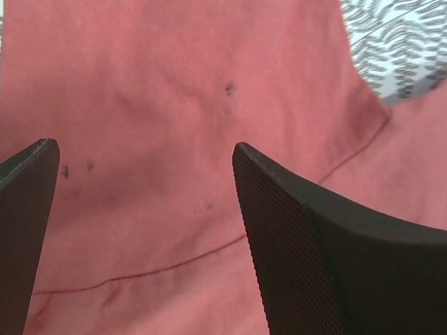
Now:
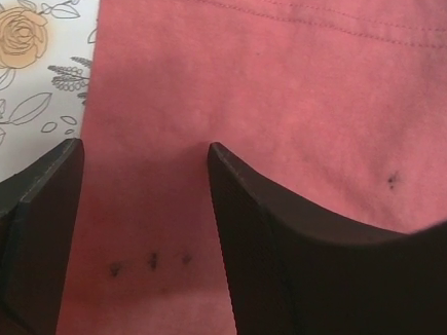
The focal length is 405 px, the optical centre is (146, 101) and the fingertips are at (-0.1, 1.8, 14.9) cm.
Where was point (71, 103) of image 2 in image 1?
out of view
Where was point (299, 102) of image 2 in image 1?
[160, 40]
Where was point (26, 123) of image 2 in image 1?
out of view
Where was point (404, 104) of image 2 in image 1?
[233, 31]
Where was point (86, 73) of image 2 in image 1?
out of view
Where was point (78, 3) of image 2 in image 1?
out of view
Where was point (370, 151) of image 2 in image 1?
[212, 69]
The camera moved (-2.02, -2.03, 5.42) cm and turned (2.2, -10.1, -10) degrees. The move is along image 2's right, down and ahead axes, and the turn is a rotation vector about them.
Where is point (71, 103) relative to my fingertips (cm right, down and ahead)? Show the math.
In image 1: out of view, so can't triangulate
Depth ≈ 16.3 cm
Right of the camera = (x - centre x) * depth / focal length = (71 - 146) * 16.3 / 405 = -3.0 cm
Down from the camera = (y - centre y) * depth / focal length = (103 - 101) * 16.3 / 405 = 0.1 cm
From the fingertips = (right, down, depth) - fingertips = (-3.0, 0.1, 16.3) - (-0.1, 1.8, 14.9) = (-2.9, -1.7, 1.4) cm
Would the fingertips close on that exact spot? no
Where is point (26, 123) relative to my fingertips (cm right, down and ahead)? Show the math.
In image 1: out of view, so can't triangulate
Depth ≈ 16.4 cm
Right of the camera = (x - centre x) * depth / focal length = (26 - 146) * 16.4 / 405 = -4.9 cm
Down from the camera = (y - centre y) * depth / focal length = (123 - 101) * 16.4 / 405 = 0.9 cm
From the fingertips = (right, down, depth) - fingertips = (-4.9, 0.9, 16.4) - (-0.1, 1.8, 14.9) = (-4.8, -0.9, 1.5) cm
Would the fingertips close on that exact spot? no
